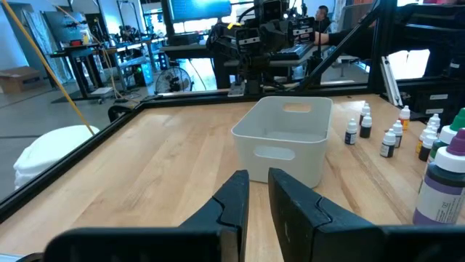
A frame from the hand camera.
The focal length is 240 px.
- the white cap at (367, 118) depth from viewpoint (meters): 0.461
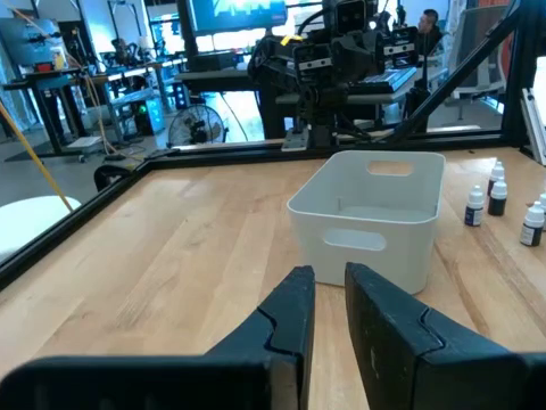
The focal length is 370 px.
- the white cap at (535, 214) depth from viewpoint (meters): 0.389
